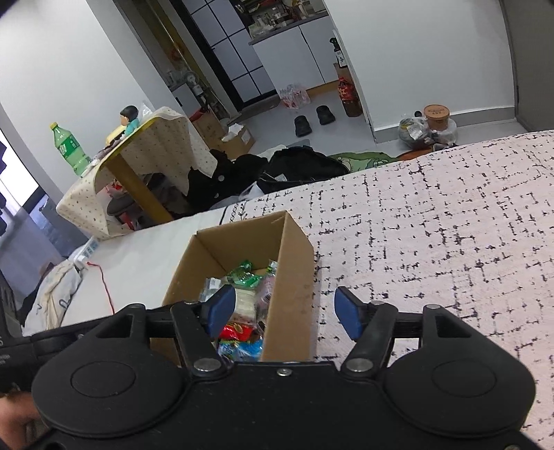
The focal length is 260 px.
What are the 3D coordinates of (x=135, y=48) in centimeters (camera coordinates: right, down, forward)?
(-98.3, -119.0, 118.9)

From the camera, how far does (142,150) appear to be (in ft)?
3.593

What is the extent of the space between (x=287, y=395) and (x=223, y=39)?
330.8cm

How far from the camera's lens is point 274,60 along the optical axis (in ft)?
6.880

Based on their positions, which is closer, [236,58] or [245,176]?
[245,176]

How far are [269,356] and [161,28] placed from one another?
11.575 ft

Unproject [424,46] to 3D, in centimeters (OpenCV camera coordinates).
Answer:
(67.3, -87.3, 87.4)

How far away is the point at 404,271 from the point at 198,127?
1821 millimetres

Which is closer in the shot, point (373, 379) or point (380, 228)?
point (373, 379)

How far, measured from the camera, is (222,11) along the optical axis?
209.7 centimetres

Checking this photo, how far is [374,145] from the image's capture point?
132.2 centimetres

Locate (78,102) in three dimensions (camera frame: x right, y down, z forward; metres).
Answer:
(-1.425, -0.868, 1.201)

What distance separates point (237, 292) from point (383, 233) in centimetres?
21.2

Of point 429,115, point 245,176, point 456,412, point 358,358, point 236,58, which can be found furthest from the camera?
point 236,58

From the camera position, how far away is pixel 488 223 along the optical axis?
0.262 metres

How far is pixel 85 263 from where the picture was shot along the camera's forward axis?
2.582 ft

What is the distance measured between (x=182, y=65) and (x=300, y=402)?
3424mm

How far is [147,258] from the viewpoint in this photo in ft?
1.963

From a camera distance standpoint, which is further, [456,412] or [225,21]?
[225,21]

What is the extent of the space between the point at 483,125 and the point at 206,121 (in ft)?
6.195

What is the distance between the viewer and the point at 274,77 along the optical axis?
223.4 cm

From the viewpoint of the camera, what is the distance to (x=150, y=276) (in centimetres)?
53.6

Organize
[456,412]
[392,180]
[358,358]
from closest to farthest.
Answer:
[456,412]
[358,358]
[392,180]
